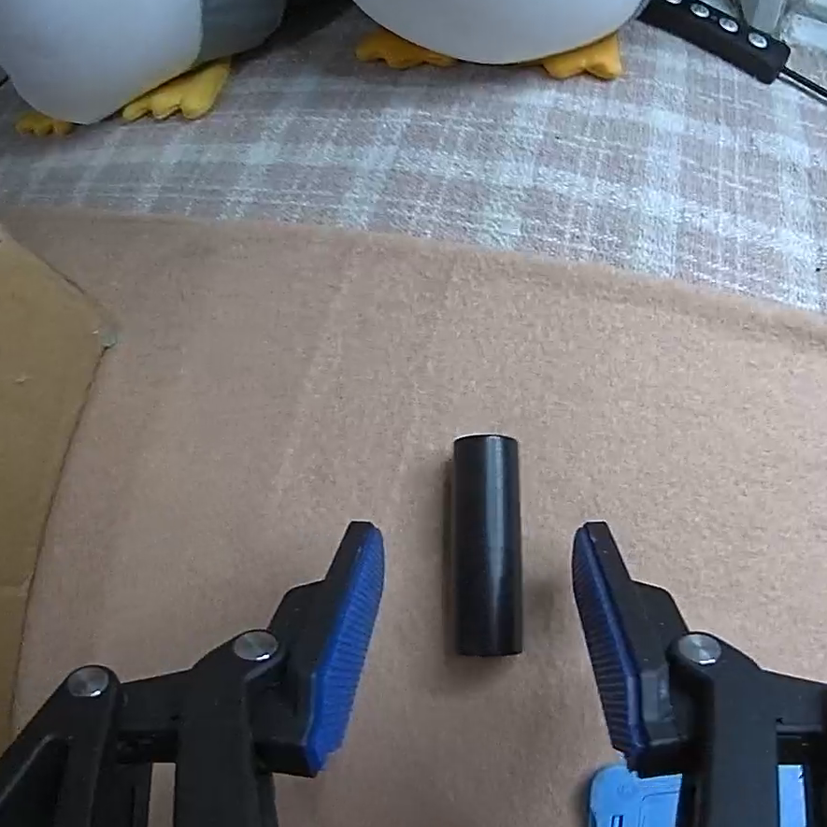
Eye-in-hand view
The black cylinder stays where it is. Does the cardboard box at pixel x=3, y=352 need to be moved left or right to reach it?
right
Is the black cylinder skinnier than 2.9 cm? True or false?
true
